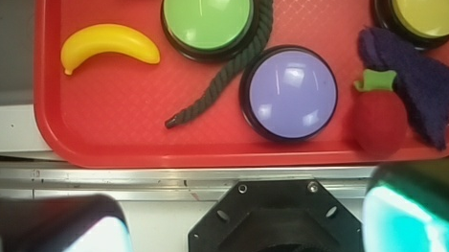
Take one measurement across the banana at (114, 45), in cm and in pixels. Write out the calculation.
True span ≈ 8.2 cm
Edge pixels: (60, 52), (152, 41)
Span in pixels = √((152 − 60)² + (52 − 41)²) = 93 px
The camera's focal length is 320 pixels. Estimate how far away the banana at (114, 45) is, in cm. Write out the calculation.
Distance from the camera = focal length × true span ÷ span in pixels = 320 × 8.2 ÷ 93 = 28.2 cm
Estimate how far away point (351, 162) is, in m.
0.274
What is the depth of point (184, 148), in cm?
27.6
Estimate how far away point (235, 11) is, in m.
0.249
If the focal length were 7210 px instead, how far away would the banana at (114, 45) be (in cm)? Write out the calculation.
Distance from the camera = focal length × true span ÷ span in pixels = 7210 × 8.2 ÷ 93 = 635.7 cm
